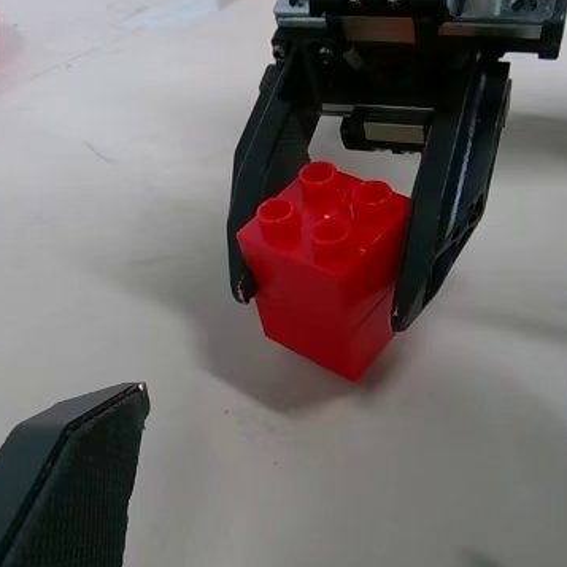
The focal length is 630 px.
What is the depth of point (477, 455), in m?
0.144
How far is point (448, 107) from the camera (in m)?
0.152
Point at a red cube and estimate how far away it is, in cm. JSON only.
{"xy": [323, 264], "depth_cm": 13.6}
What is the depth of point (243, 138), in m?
0.168
